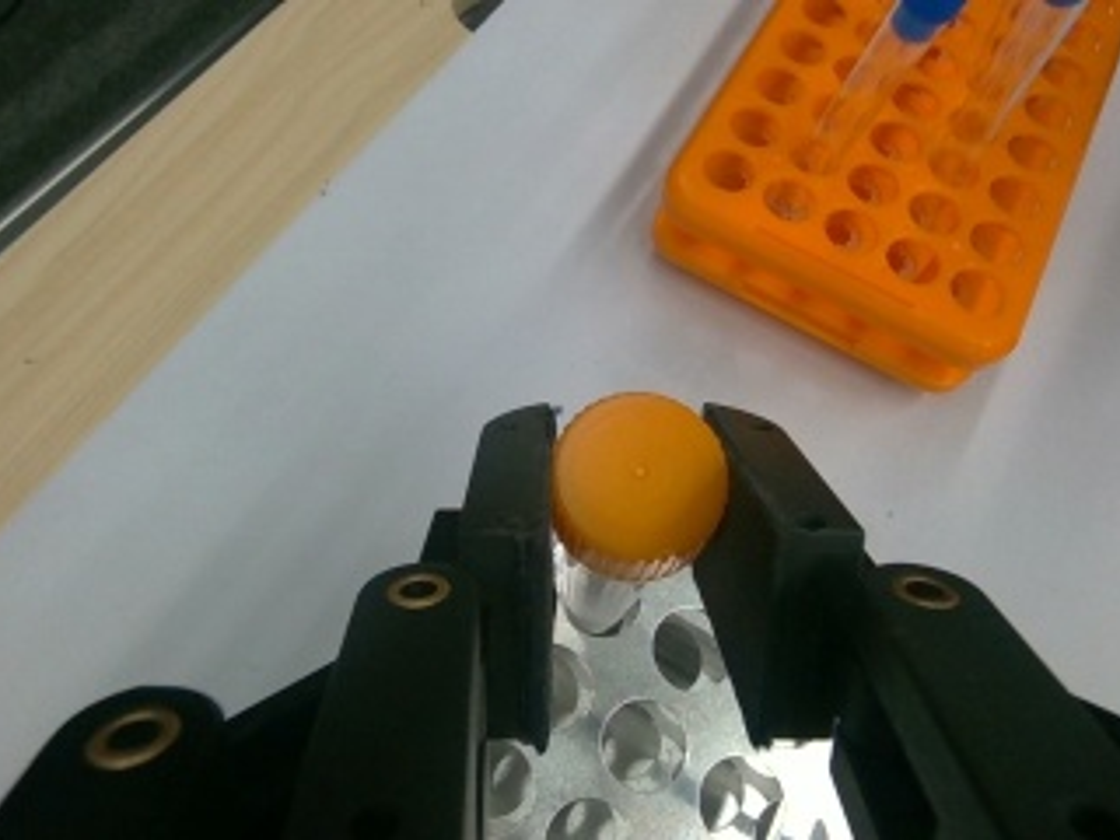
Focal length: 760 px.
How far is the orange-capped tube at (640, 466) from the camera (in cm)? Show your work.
Real span ≈ 2.2 cm
Endpoints: (640, 393), (640, 586)
Span in the image = 586 - 393 = 193 px
Distance = focal length · real span / span in the image = 760 · 2.2 / 193 = 8.7 cm
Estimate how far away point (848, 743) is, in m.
0.074
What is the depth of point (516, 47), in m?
0.331
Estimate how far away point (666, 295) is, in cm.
29.1
